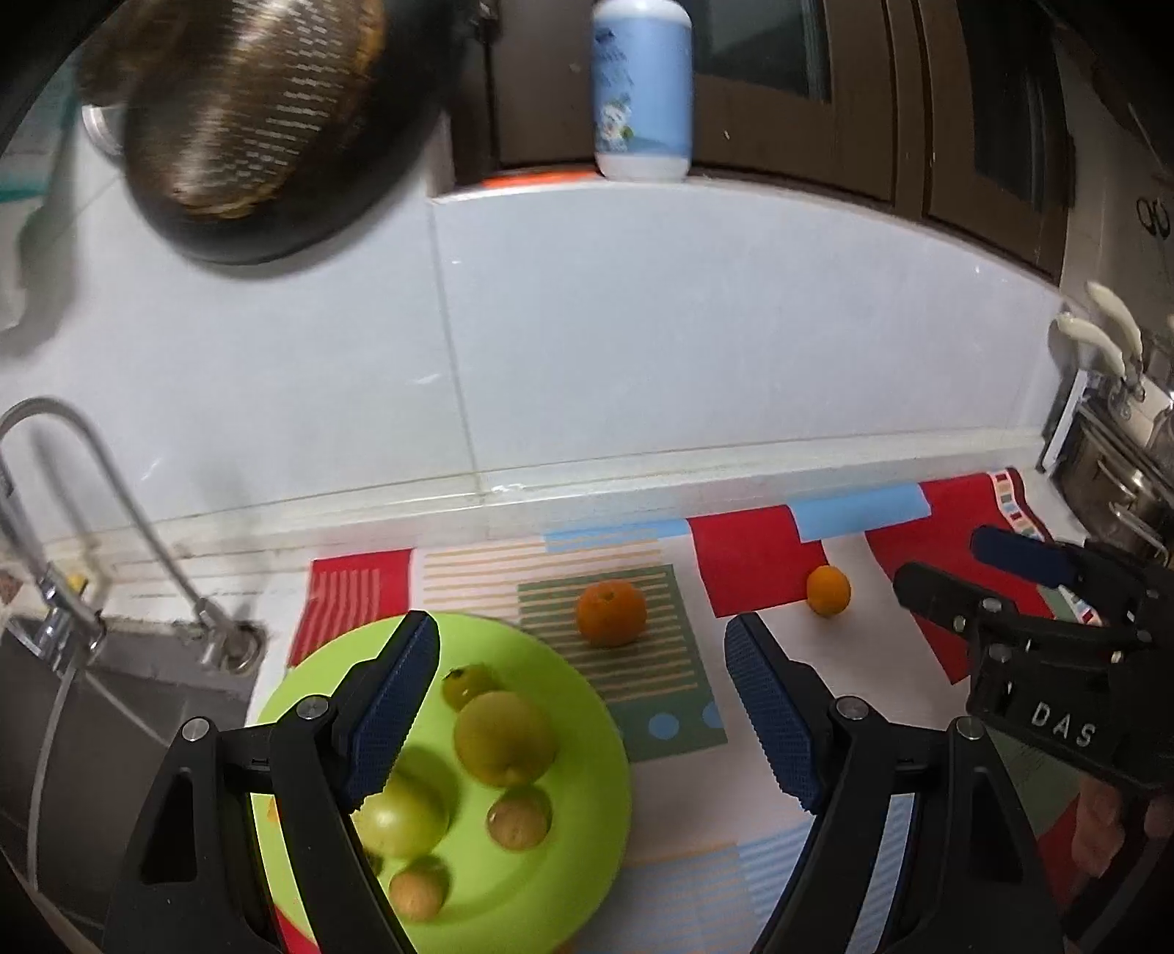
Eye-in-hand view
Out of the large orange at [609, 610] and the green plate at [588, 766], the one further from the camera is the large orange.
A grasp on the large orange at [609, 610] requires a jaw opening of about 4.2 cm.
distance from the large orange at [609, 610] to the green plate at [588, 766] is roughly 9.1 cm
